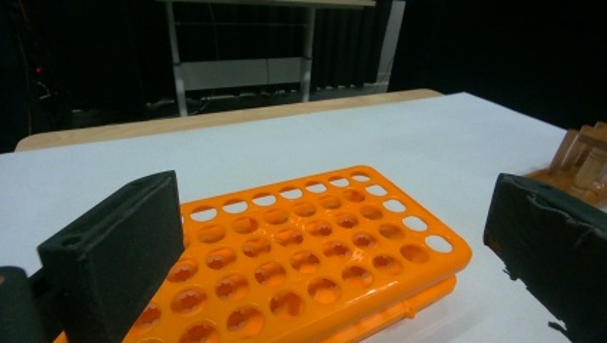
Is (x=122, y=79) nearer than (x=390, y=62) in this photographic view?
Yes

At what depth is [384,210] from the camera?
234mm

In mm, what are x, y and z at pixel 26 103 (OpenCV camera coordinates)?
(-1002, -249, 1115)

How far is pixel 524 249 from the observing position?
0.074m

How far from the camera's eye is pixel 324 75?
2514 mm

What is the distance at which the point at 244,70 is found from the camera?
1.776 metres

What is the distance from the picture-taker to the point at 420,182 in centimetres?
36.4

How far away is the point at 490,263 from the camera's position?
26.3 cm

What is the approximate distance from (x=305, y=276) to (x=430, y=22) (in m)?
1.438

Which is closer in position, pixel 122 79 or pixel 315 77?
pixel 122 79

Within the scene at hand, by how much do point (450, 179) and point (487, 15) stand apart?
1004 millimetres

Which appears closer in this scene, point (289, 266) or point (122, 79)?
point (289, 266)

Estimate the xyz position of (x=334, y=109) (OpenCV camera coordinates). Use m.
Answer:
(0.059, -0.121, 0.599)

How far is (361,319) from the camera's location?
173 millimetres

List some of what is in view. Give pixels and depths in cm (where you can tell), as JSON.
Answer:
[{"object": "wooden block", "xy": [583, 160]}, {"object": "orange rack", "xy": [301, 250], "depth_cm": 19.5}]

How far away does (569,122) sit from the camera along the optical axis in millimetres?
895

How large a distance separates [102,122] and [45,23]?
1.717ft

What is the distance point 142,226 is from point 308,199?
17.7 centimetres
